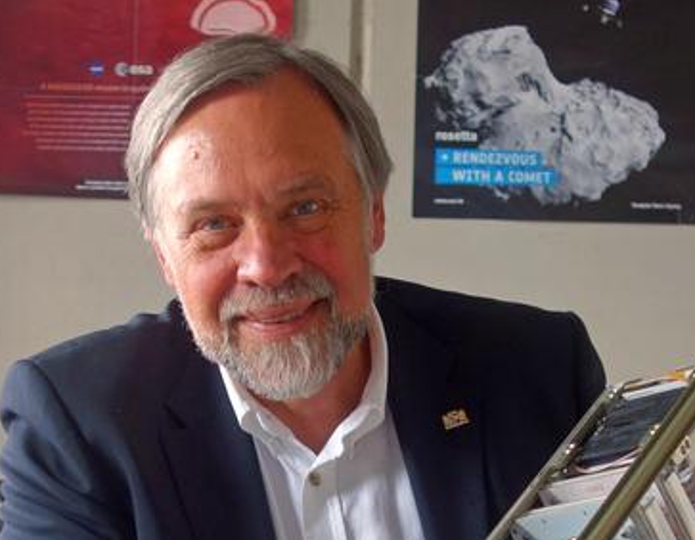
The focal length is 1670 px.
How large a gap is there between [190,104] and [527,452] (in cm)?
49

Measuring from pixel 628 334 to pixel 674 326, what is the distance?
9 cm

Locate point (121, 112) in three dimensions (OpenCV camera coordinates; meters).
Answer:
(-0.43, -0.30, 3.23)

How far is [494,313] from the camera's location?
6.14 ft

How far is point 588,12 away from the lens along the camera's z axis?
10.6ft

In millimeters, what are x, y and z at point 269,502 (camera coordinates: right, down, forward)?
(-77, 229, 1638)

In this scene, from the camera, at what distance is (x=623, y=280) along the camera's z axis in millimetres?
3192

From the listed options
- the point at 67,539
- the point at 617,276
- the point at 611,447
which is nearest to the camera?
the point at 611,447

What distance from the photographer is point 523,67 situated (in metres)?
3.23

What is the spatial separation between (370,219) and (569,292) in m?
1.50

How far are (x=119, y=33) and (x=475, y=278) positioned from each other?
0.83 metres

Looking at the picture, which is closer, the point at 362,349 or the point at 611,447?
the point at 611,447

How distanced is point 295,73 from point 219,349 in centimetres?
29

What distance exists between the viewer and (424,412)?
1736 mm

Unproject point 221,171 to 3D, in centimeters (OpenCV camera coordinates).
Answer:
(-12, -10, 163)

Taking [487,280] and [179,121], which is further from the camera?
[487,280]

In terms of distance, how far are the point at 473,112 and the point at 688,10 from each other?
452 mm

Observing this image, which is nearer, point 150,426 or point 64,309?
point 150,426

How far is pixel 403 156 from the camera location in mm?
3223

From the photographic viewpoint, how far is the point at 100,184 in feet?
10.6

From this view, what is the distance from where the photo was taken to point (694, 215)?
10.5 ft

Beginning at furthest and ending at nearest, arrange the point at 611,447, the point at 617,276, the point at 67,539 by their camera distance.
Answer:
1. the point at 617,276
2. the point at 67,539
3. the point at 611,447

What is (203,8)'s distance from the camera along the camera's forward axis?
128 inches
